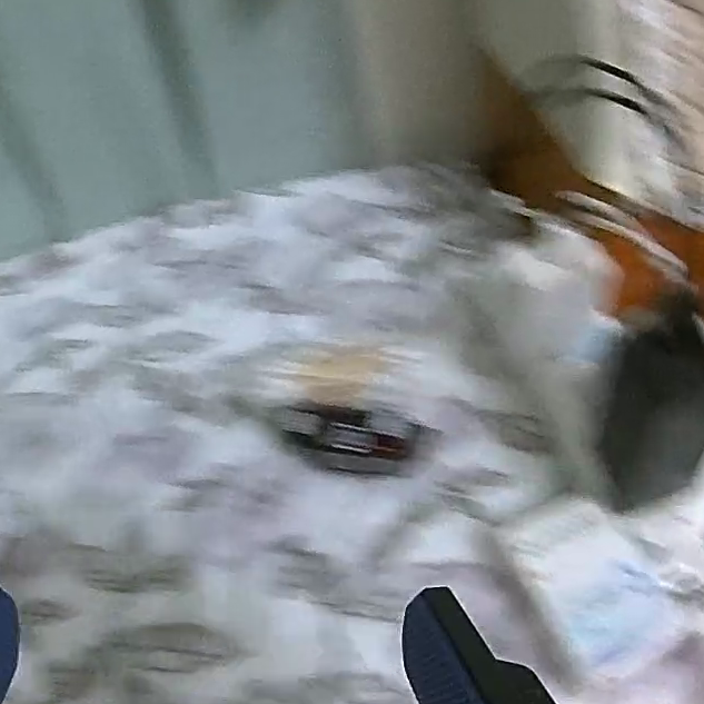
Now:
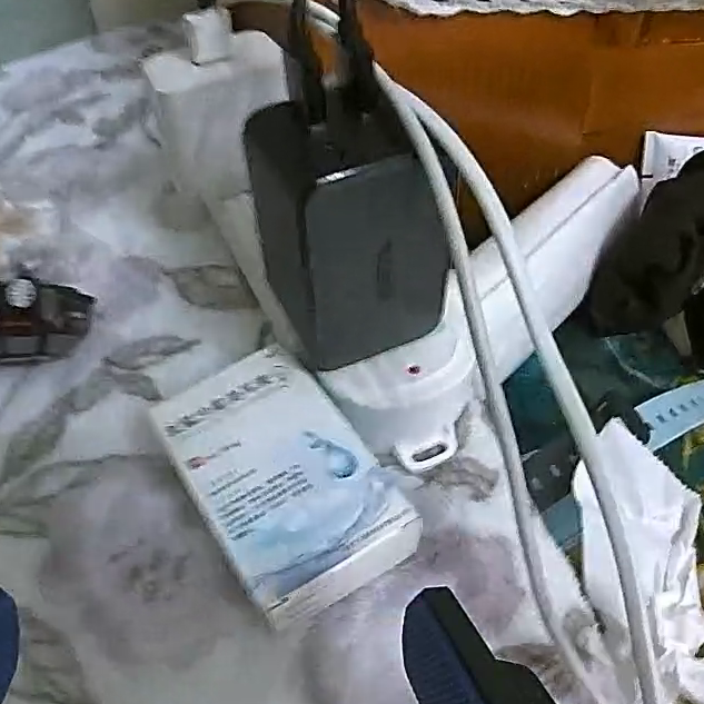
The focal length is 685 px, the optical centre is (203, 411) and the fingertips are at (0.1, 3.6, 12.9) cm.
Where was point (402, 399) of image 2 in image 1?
[676, 541]
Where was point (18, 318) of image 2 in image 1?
[385, 444]
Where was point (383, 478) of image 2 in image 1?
[666, 597]
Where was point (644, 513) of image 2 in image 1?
out of view
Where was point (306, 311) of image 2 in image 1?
[632, 476]
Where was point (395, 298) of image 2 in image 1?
[686, 471]
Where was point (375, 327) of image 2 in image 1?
[669, 488]
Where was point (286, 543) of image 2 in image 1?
[605, 638]
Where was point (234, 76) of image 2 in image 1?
[580, 278]
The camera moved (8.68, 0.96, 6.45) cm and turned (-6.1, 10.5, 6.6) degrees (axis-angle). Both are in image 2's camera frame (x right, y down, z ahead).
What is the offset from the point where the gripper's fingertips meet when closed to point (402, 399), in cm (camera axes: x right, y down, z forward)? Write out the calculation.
In image 1: (676, 541)
Lens distortion: too large to triangulate
Depth by eye ~ 18.3 cm
Right of the camera ~ 5.5 cm
Down from the camera ~ -0.3 cm
From the fingertips = (right, down, depth) - fingertips = (5.5, -0.3, 18.3) - (0.1, 3.6, 12.9) = (5.4, -3.9, 5.4) cm
Between the fingers? no
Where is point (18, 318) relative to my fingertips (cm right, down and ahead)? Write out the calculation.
In image 1: (385, 444)
Lens distortion: small
With the camera's turn undone = (385, 444) rotated by (6.1, -10.5, -6.6) degrees = (254, 358)
Shift in x = 254 - 18 = 236 px
Pixels from centre = 254 - 203 = 51 px
Depth = (focal length * move right - pixels from centre * move ahead) / shift = (685 * 8.68 - 51 * 6.45) / 236 = (5945.8 - 328.95) / 236 = 5616.85 / 236 = 23.8 cm
Right of the camera ~ -6.7 cm
Down from the camera ~ -3.4 cm
From the fingertips = (right, down, depth) - fingertips = (-6.7, -3.4, 23.8) - (0.1, 3.6, 12.9) = (-6.8, -7.0, 10.9) cm
Between the fingers? no
